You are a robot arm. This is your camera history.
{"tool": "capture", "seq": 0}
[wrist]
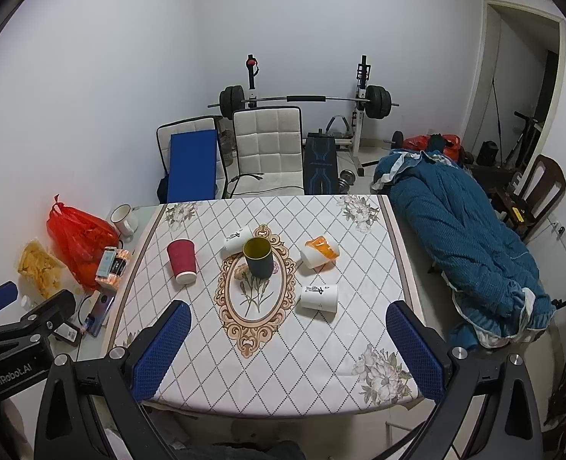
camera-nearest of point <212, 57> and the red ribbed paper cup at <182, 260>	The red ribbed paper cup at <182, 260>
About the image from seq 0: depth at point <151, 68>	1040 mm
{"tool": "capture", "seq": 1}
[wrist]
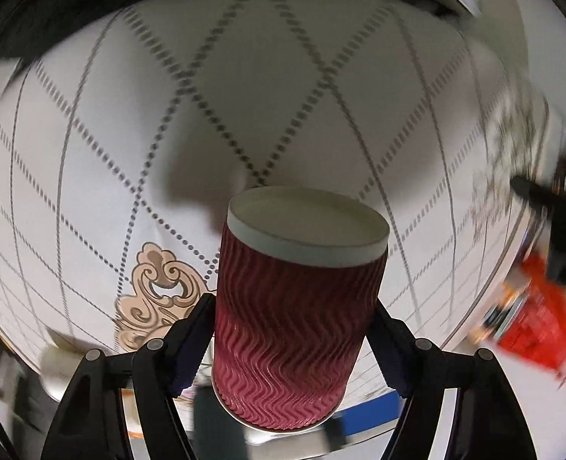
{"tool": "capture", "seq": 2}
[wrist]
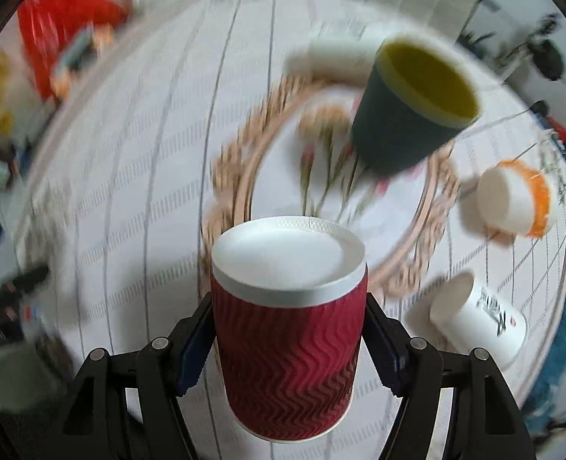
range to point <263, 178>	204 mm
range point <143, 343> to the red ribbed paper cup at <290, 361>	186 mm
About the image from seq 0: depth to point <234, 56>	1775 mm
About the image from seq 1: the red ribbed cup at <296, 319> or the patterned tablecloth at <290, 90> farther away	The patterned tablecloth
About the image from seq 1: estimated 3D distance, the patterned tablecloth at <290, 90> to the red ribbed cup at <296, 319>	97 mm
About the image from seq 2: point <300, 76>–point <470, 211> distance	241 mm
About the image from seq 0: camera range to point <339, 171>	2158 mm
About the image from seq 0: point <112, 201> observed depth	920 mm
